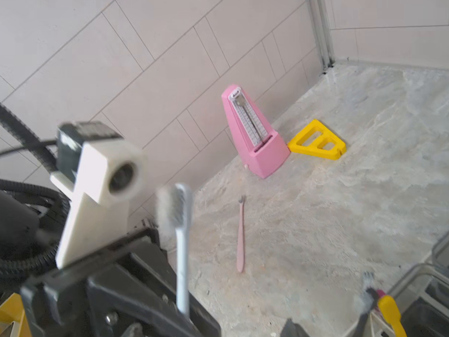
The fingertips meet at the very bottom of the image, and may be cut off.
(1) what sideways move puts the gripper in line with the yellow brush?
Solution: 13.9 cm right
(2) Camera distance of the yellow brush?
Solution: Around 19.5 cm
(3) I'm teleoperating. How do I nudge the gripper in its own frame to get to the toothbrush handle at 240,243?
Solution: 5.5 cm right; 24.4 cm down; 37.3 cm forward
